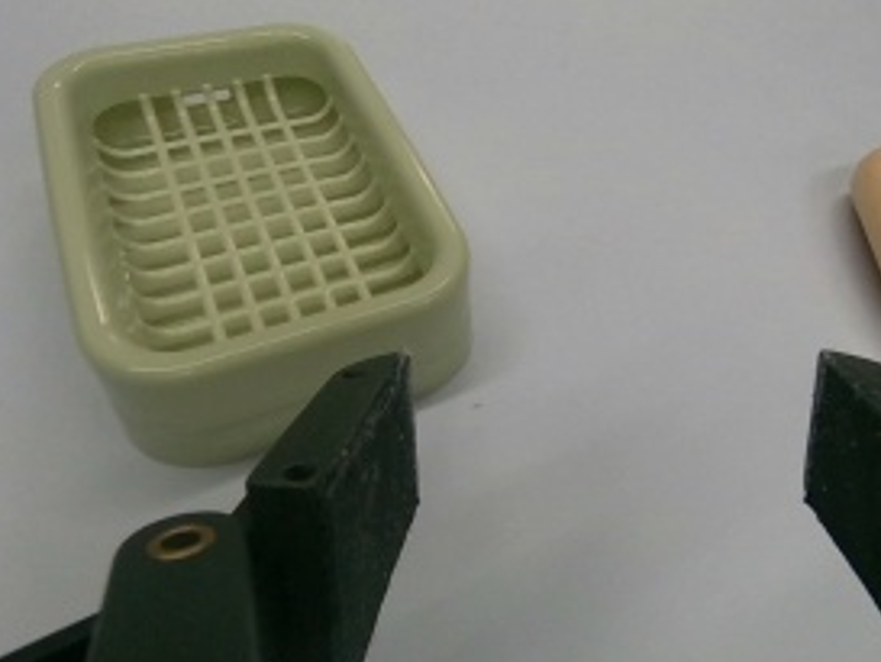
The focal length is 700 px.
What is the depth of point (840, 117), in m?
0.28
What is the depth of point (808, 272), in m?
0.22
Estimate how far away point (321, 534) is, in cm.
6.8
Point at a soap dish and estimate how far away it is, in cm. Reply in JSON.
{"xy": [243, 237], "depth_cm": 18.2}
